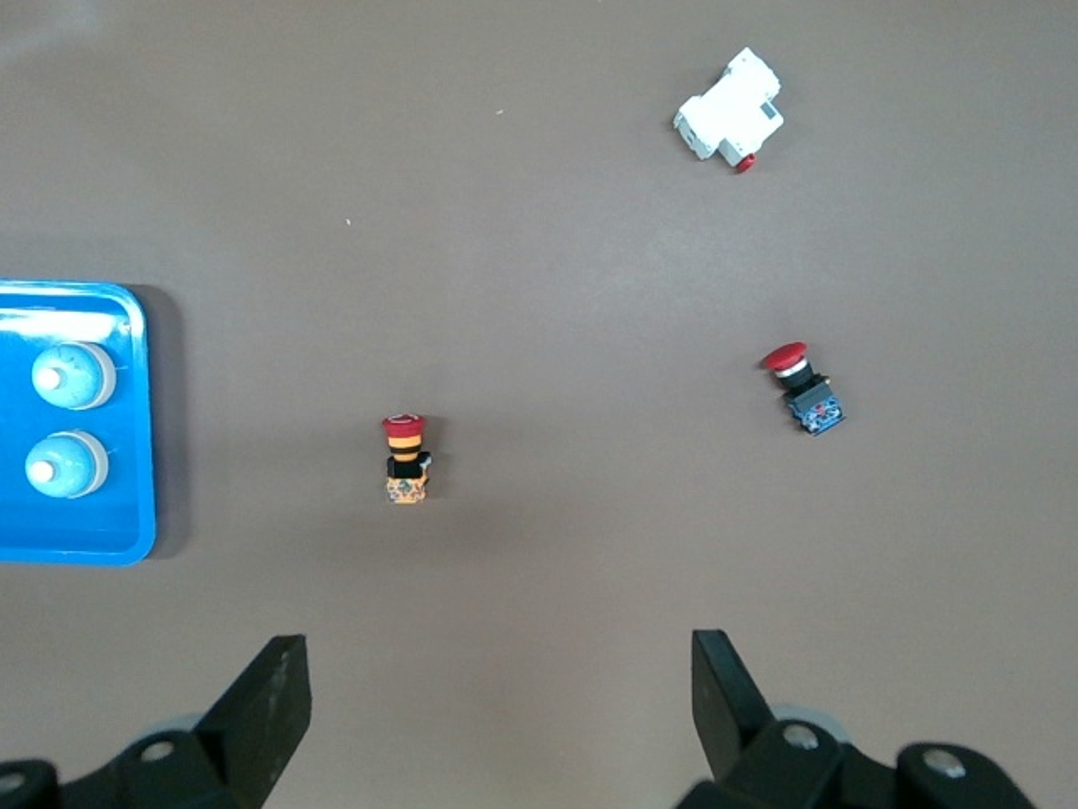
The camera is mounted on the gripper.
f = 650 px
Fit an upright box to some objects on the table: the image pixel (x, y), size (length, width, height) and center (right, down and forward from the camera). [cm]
- toy figure: [809, 396], [8.2, 3.8, 3.1], [23.3, -1.4, 57.7] cm
- toy figure: [406, 477], [8.0, 3.5, 3.3], [-11.8, 4.9, 59.9] cm

